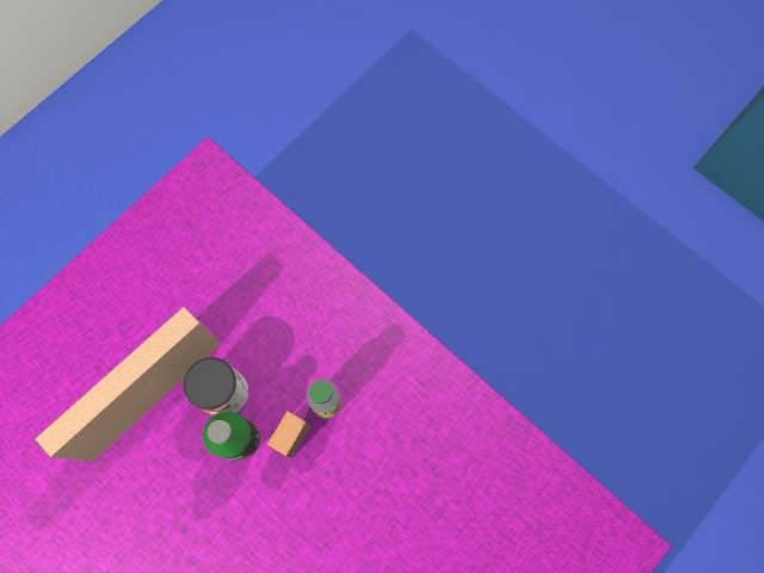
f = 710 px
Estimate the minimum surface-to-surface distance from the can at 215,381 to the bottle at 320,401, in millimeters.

98mm

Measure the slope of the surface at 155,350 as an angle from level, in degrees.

1°

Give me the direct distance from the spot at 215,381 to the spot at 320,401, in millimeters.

156mm

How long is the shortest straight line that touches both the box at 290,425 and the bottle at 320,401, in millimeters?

19mm

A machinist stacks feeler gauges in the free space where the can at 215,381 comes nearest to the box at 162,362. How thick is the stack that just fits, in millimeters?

24mm

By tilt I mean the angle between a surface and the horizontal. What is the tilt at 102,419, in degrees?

89°

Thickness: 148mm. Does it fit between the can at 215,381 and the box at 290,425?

no

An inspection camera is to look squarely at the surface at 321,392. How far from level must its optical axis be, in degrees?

90°

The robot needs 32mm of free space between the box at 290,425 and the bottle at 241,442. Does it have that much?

no

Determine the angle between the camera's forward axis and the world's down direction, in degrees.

16°

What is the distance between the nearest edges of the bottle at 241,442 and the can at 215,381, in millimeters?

6mm

